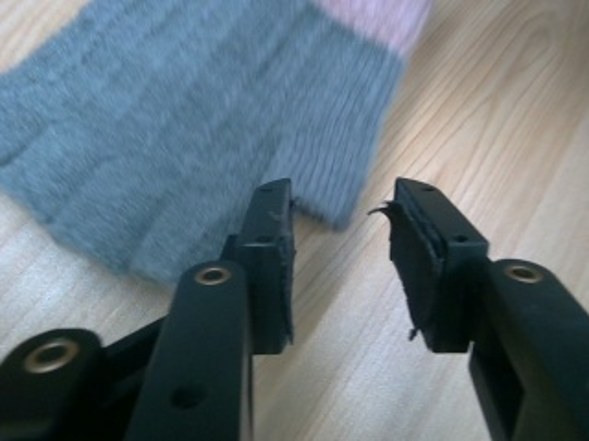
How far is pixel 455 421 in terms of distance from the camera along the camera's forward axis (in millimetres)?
122

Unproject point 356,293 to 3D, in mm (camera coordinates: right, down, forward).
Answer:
(20, 24, 130)

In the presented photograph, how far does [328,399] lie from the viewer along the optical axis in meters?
0.119

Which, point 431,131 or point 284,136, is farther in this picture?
point 431,131

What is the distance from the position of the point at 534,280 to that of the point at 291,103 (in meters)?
0.077

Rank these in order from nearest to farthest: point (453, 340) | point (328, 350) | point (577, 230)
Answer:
point (453, 340)
point (328, 350)
point (577, 230)

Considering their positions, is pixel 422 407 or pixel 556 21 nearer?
pixel 422 407

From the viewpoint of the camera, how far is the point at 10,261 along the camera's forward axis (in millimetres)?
119

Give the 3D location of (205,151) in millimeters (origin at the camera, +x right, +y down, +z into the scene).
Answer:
(-23, -18, 105)

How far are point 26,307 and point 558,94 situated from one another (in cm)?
21.8

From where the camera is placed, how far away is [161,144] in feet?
0.341

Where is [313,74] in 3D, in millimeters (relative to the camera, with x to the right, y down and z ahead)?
(6, -43, 117)

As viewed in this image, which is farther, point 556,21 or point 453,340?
point 556,21

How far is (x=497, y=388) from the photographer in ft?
0.218

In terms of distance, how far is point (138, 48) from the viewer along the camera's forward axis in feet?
0.365

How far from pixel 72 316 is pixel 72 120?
5.5 centimetres

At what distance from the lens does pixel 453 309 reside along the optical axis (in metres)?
0.077

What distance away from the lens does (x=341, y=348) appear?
124 mm

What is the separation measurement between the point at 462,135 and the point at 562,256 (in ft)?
0.198

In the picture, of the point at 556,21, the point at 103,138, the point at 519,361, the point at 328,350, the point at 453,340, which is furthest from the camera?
the point at 556,21

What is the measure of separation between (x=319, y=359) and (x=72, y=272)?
0.255 feet

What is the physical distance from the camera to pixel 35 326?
114mm

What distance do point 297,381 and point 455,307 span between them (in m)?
0.061
